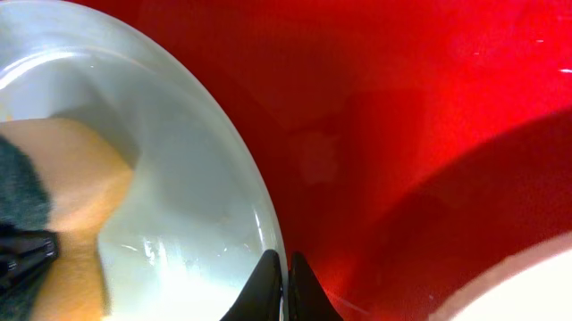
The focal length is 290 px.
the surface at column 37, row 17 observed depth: 11.7 cm.
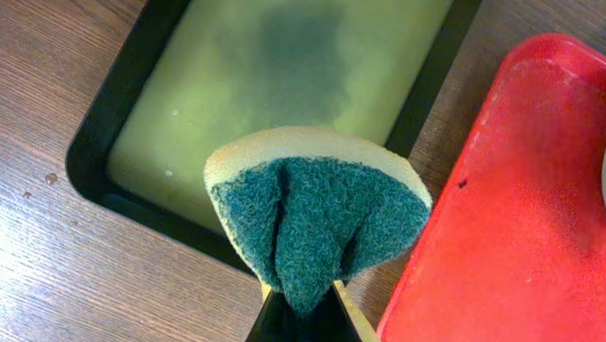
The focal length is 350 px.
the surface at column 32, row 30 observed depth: 23.6 cm.
